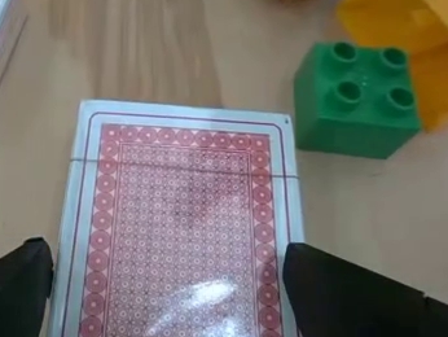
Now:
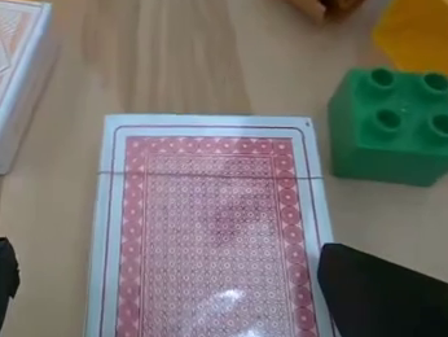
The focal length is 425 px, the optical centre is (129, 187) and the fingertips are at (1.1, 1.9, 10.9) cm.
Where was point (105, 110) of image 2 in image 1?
[76, 87]
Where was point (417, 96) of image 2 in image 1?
[376, 70]
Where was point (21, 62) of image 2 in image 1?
out of view
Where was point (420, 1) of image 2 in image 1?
out of view
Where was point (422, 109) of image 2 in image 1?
[381, 82]
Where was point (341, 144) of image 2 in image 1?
[303, 116]
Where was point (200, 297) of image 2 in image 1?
[168, 292]
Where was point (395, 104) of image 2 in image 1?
[356, 77]
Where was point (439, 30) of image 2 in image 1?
[399, 7]
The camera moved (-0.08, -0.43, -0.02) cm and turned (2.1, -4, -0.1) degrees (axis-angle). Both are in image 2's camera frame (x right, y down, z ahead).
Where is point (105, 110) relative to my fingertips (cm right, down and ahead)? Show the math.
In image 1: (76, 87)
Lens distortion: small
With the camera's turn undone = (76, 87) rotated by (-2.1, 4, 0.1) degrees = (106, 104)
Parallax in y = 104 - 110 = -6 px, too small to triangulate
Estimated depth ≈ 16.0 cm
Right of the camera = (x - centre x) × depth / focal length = (105 - 129) × 16.0 / 425 = -0.9 cm
Down from the camera = (y - centre y) × depth / focal length = (110 - 187) × 16.0 / 425 = -2.9 cm
Offset = (right, down, depth) - fingertips = (-0.9, -2.9, 16.0) - (1.1, 1.9, 10.9) = (-2.0, -4.8, 5.1) cm
Between the fingers? no
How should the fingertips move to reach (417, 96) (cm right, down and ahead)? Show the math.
In image 1: (376, 70)
Lens distortion: small
With the camera's turn undone = (376, 70) rotated by (-2.1, 4, 0.1) degrees = (415, 82)
Parallax in y = 82 - 96 = -14 px
Pixels from centre = 82 - 187 = -105 px
Depth = (focal length × move down - pixels from centre × move ahead) / parallax = (425 × (-0.43) - (-105) × (-0.02)) / (-14) = (-182.75 - 2.1) / (-14) = -184.85 / (-14) = 13.2 cm
Right of the camera ≈ 9.1 cm
Down from the camera ≈ -2.9 cm
Offset = (right, down, depth) - fingertips = (9.1, -2.9, 13.2) - (1.1, 1.9, 10.9) = (8.0, -4.8, 2.3) cm
Between the fingers? no
